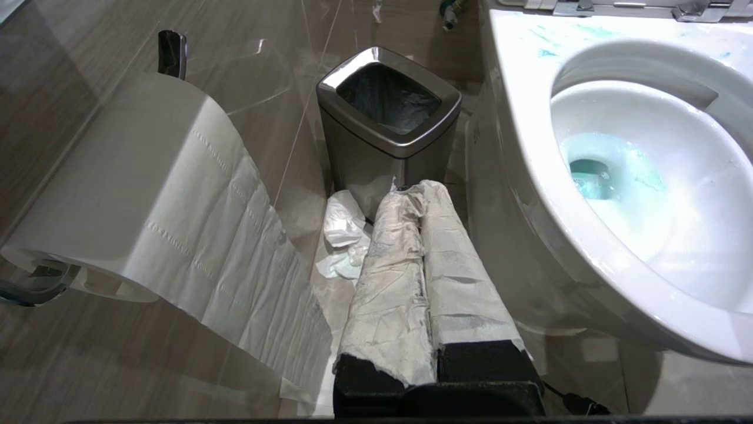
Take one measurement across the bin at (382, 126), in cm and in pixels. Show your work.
True size ~ 26.1 cm
Endpoints: (329, 157), (453, 87)
Size in pixels = sqrt((453 - 329)**2 + (157 - 87)**2) = 142 px
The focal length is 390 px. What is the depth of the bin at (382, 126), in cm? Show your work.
Depth = focal length * true size / size in pixels = 390 * 26.1 / 142 = 71.7 cm
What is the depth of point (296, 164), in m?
0.637
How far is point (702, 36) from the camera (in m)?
0.508
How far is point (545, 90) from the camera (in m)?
0.472
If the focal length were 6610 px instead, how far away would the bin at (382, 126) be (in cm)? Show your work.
Depth = focal length * true size / size in pixels = 6610 * 26.1 / 142 = 1214.9 cm
